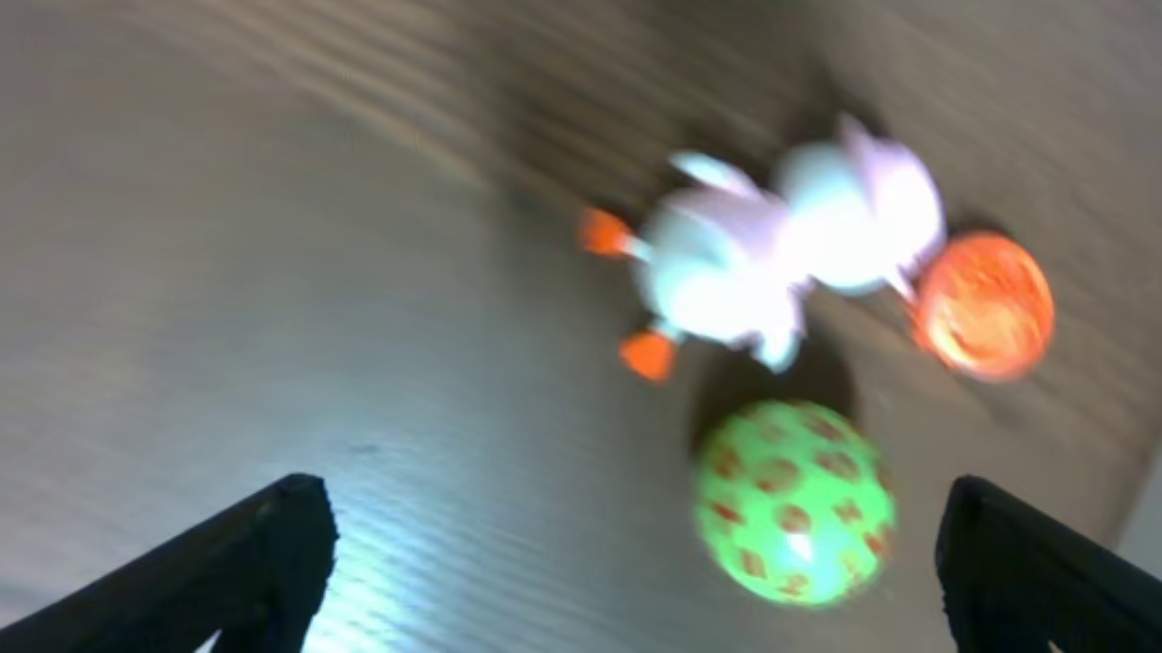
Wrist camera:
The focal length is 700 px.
Q: Before I do anything, I need to know how wide the ball at x=794, y=503 is. I need it in cm. Number only.
A: 6.3
Q: If I'm looking through this camera, how far away is the ball at x=794, y=503 in cm? Number only.
A: 21.2
Q: How far is it from the ball at x=794, y=503 over to the duck at x=768, y=246 in cm? Number only.
A: 8.3
